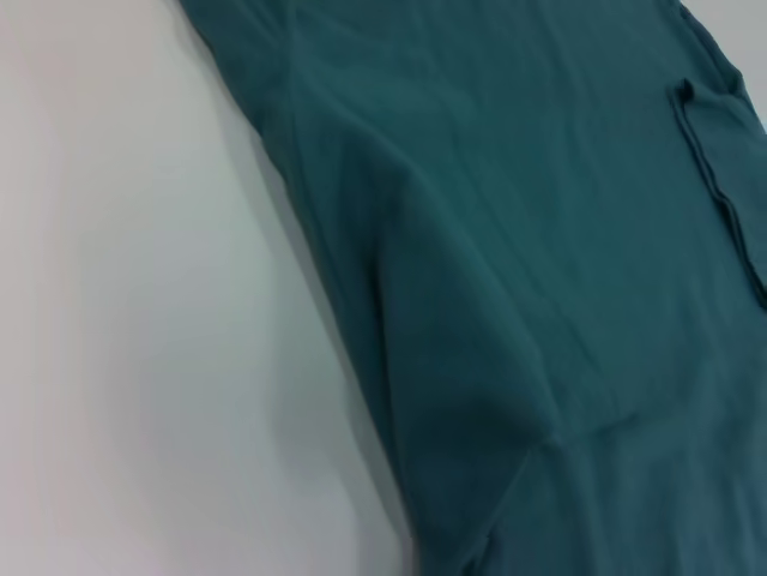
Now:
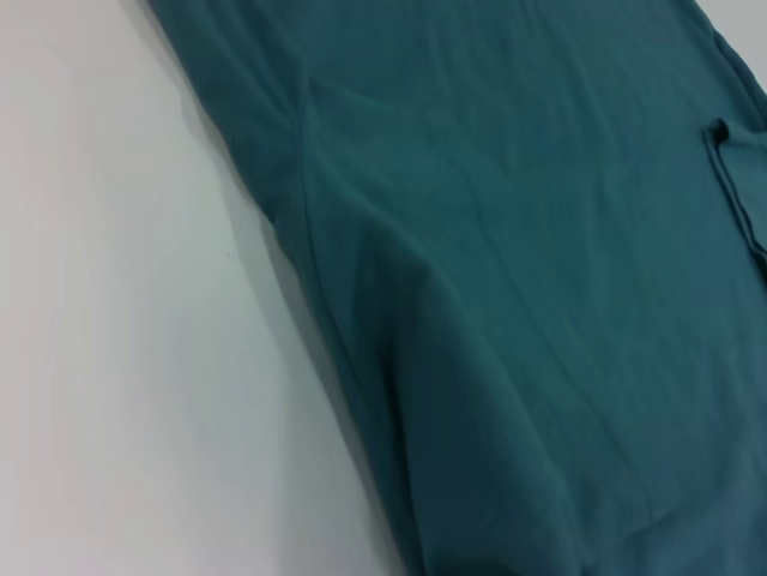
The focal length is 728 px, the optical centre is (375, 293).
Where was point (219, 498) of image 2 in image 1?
[215, 366]
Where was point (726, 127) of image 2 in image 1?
[691, 88]
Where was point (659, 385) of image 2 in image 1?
[626, 305]
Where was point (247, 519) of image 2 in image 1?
[241, 386]
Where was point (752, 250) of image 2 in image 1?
[714, 197]
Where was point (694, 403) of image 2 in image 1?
[658, 323]
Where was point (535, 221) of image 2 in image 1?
[509, 154]
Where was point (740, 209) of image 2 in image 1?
[703, 161]
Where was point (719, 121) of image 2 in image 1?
[685, 82]
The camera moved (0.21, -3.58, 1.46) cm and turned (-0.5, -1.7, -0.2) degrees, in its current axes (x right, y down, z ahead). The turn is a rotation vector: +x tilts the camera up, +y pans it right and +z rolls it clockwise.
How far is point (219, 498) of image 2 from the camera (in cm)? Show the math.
In image 1: (215, 366)
Lens distortion: small
Corrected for the turn = (215, 366) rotated by (0.5, 1.7, 0.2) degrees = (237, 359)
Shift in y = 359 - 498 = -139 px
Pixels from centre = 359 - 293 = 66 px
Depth = (focal length * move down - pixels from centre * move ahead) / shift = (728 * (-3.58) - 66 * 1.46) / (-139) = (-2606.24 - 96.36) / (-139) = -2702.6 / (-139) = 19.4 cm
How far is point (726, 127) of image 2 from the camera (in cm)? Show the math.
In image 1: (691, 88)
Lens distortion: small
Corrected for the turn = (691, 88) rotated by (0.5, 1.7, 0.2) degrees = (719, 79)
Shift in y = 79 - 127 = -48 px
Pixels from centre = 79 - 293 = -214 px
Depth = (focal length * move down - pixels from centre * move ahead) / shift = (728 * (-3.58) - (-214) * 1.46) / (-48) = (-2606.24 - (-312.44)) / (-48) = -2293.8 / (-48) = 47.8 cm
